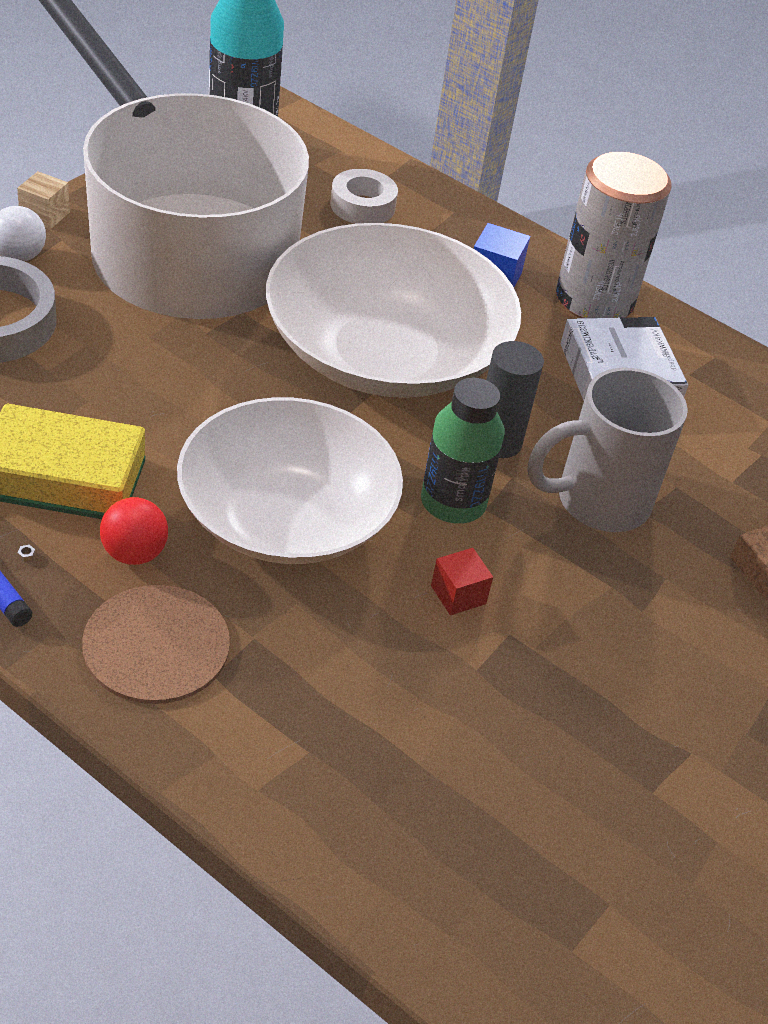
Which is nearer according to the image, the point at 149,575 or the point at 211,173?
the point at 149,575

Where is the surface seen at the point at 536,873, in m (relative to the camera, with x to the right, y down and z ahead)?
(0.085, 0.201, 0.774)

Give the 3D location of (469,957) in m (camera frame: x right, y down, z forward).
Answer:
(0.045, 0.235, 0.735)

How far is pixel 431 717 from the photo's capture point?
83.9 centimetres

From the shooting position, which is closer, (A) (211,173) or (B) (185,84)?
(A) (211,173)

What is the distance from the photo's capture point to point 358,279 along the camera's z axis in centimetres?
110.3

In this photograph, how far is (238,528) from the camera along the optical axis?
3.020 feet

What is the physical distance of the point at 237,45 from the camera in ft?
3.699

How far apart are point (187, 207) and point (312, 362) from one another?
25.7 cm

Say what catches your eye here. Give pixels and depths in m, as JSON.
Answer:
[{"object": "mug", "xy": [612, 455], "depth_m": 0.916}, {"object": "ball", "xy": [134, 531], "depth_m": 0.864}]

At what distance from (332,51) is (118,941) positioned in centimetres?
223.0

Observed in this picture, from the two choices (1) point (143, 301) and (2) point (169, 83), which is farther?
(2) point (169, 83)

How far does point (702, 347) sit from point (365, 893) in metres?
0.565

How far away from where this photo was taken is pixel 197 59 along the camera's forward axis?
3.140 m

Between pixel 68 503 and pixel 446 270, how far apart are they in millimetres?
370

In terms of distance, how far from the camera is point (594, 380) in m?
0.931

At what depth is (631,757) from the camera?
0.835 metres

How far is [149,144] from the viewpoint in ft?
3.709
